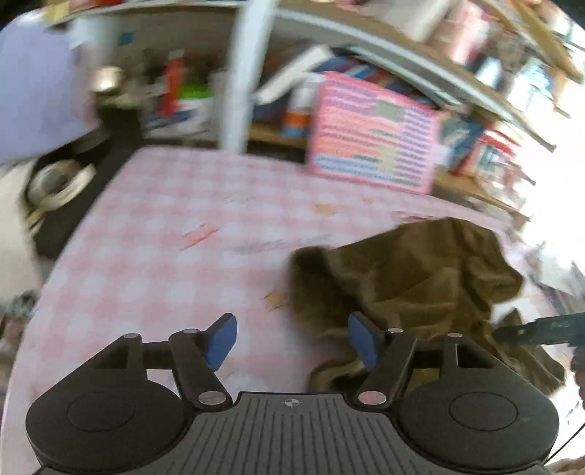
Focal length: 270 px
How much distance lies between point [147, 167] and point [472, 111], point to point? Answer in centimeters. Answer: Somewhere around 89.2 cm.
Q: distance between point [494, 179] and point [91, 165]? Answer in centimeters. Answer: Around 98.6 cm.
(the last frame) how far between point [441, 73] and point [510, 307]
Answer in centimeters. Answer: Looks like 57.0 cm.
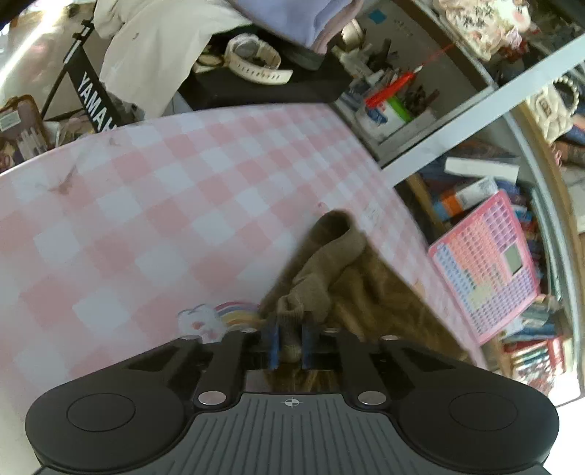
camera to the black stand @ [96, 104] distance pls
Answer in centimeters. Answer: Depth: 56.9 cm.
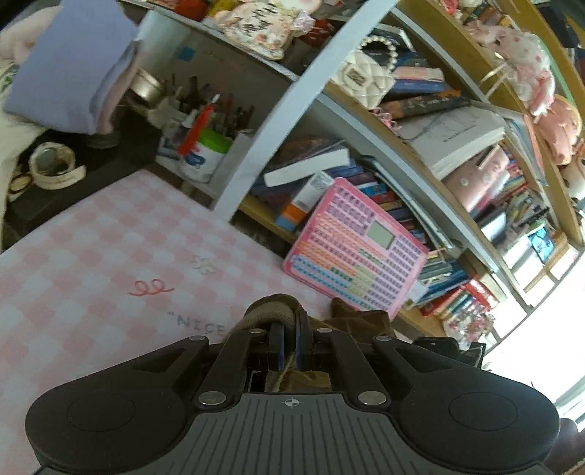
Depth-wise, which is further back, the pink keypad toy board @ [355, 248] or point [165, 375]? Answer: Farther: the pink keypad toy board @ [355, 248]
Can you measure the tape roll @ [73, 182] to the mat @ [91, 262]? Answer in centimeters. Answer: Around 11.9 cm, point to point.
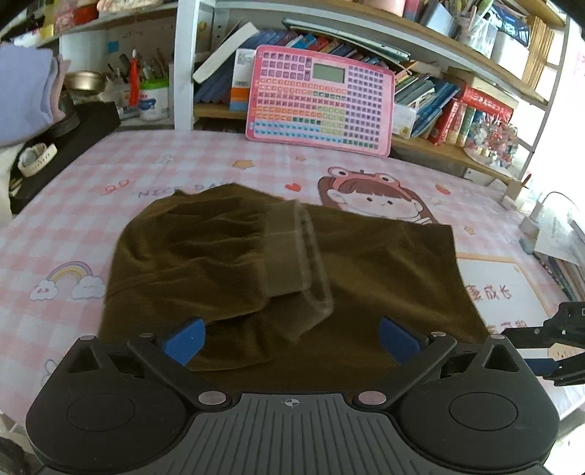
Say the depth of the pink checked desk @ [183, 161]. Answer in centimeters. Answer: Estimated at 41.4 cm.
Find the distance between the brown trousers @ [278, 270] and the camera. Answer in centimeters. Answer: Approximately 18.9 cm.
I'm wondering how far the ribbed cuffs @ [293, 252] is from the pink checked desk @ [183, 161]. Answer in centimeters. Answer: Best guess: 32.2 cm.
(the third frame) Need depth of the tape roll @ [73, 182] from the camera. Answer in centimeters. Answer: About 26.8 cm from the camera.
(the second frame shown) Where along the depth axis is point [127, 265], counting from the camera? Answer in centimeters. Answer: That's 14.9 cm.
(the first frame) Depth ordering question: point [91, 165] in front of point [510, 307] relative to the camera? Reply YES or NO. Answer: YES.
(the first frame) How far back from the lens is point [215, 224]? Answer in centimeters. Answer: Point [215, 224] sits about 34.3 cm away.
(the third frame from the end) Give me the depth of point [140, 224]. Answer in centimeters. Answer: 16.4 cm from the camera.
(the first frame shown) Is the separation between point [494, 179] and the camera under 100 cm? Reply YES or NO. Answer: YES.
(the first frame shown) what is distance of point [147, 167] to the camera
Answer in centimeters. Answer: Maybe 40.8 cm.
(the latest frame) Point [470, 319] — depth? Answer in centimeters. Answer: I'd estimate 23.3 cm.
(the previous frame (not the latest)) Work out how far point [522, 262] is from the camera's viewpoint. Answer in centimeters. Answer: It's roughly 54.1 cm from the lens.
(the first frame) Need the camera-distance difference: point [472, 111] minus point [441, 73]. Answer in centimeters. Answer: About 12.7 cm further away.
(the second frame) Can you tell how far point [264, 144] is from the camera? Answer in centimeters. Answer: It's roughly 28.8 cm from the lens.
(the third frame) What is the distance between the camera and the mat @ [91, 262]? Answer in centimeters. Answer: Looks like 26.0 cm.
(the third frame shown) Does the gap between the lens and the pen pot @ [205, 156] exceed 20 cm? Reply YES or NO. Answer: YES.
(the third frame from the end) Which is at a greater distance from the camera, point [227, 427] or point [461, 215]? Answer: Looks like point [461, 215].
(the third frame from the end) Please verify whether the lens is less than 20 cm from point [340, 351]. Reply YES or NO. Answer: YES.
